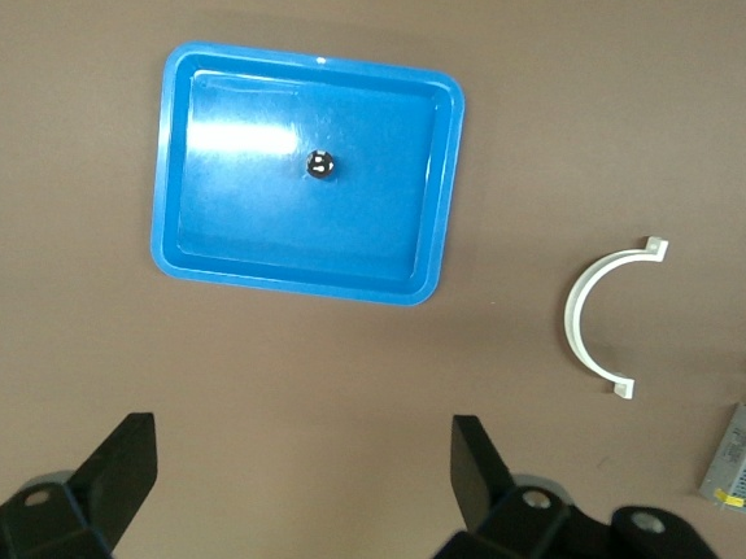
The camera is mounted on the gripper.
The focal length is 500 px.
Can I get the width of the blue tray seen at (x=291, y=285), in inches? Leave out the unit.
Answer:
13.2
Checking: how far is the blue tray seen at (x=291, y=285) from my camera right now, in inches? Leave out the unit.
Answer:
23.0
